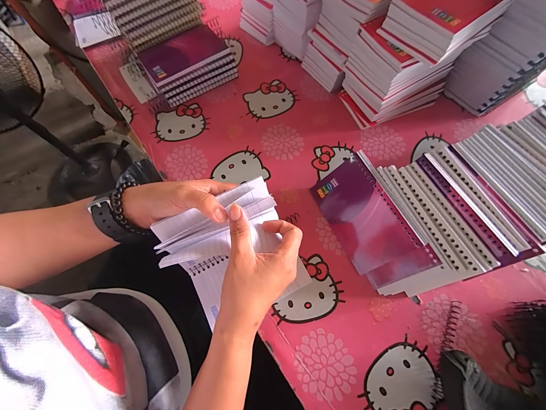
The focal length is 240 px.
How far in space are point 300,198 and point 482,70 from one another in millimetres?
315

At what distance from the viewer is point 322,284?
0.292 metres

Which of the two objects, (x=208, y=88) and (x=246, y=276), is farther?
(x=208, y=88)

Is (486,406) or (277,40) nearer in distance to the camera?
(486,406)

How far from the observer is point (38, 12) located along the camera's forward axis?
563 millimetres

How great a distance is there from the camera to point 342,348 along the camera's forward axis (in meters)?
0.266

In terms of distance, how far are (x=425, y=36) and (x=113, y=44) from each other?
0.535 m

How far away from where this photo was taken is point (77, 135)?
143.2cm

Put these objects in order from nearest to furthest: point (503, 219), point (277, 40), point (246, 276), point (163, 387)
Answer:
1. point (246, 276)
2. point (503, 219)
3. point (163, 387)
4. point (277, 40)

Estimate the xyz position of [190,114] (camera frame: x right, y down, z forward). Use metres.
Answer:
(-0.139, -0.152, 0.399)

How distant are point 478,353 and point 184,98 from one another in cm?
52.4

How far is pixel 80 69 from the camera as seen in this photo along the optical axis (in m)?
0.681

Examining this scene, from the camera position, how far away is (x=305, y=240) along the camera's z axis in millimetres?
312

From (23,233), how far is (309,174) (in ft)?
1.133

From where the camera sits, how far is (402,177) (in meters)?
0.275

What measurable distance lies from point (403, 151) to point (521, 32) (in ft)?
0.591

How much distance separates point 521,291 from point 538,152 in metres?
0.163

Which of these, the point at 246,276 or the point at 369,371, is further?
the point at 369,371

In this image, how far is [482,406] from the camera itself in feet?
0.748

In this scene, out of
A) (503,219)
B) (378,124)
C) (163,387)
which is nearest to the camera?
(503,219)

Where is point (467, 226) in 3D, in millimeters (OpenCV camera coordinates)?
(204, 23, 250)

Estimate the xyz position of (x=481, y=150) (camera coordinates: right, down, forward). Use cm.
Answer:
(24.6, -6.5, 28.1)

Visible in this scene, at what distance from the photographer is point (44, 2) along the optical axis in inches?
21.69
